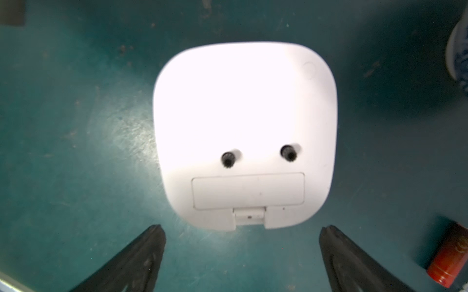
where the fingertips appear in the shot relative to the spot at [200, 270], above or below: Above.
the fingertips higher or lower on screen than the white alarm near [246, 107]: Lower.
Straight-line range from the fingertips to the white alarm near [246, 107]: 6.8 cm.
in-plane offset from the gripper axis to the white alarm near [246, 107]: 0.3 cm right and 6.6 cm up.
